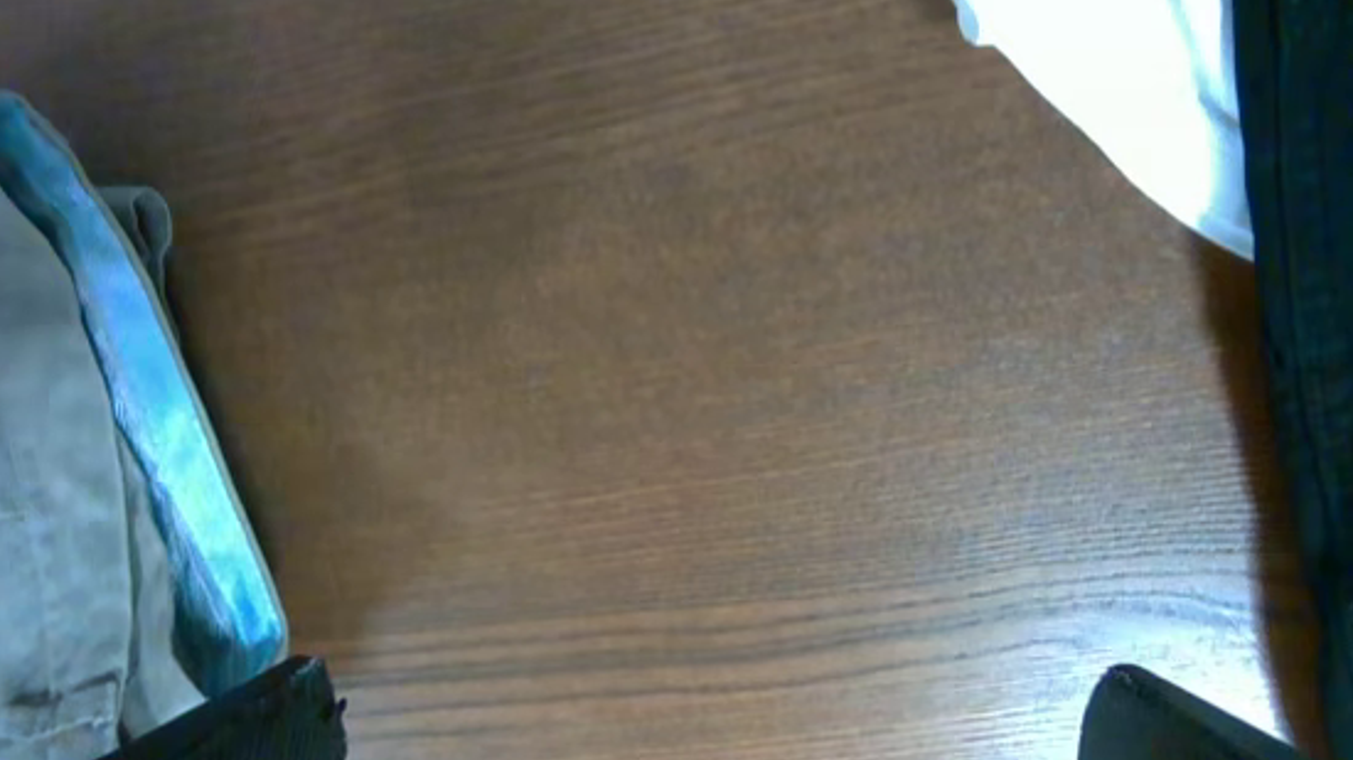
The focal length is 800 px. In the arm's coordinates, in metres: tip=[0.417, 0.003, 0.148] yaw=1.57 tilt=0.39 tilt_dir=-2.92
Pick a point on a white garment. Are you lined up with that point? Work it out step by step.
White garment: at (1115, 35)
Spot straight below the gripper: (759, 494)
Error right in the image ~ 0.102 m
Error up in the image ~ 0.136 m
Image right, in the arm's axes = (cos(yaw), sin(yaw)) = (cos(1.57), sin(1.57)) = (0.001, 1.000)
Image up, in the arm's axes = (-sin(yaw), cos(yaw)) = (-1.000, 0.001)
Move = error right * image right + error up * image up = 0.102 * (0.001, 1.000) + 0.136 * (-1.000, 0.001) = (-0.136, 0.102) m
New position = tip + move = (0.417, 0.003) + (-0.136, 0.102) = (0.281, 0.105) m
Distance to move = sqrt((-0.136)**2 + 0.102**2) = 0.170 m
Lined up (within 0.02 m)? 0.170 >= 0.02, so no
